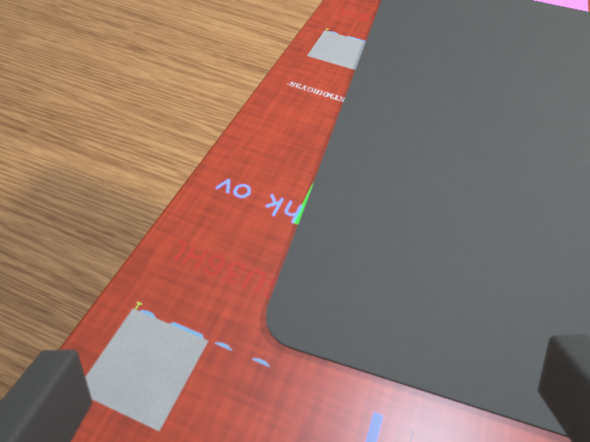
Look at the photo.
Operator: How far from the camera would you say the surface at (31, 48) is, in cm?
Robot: 136.7 cm
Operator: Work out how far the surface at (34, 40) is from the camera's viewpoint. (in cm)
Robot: 139.1 cm
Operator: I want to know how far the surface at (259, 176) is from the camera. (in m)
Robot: 0.206 m
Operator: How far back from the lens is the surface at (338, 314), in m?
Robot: 0.166 m
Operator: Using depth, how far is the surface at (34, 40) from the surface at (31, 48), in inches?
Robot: 1.6 in
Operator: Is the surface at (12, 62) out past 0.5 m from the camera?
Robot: yes
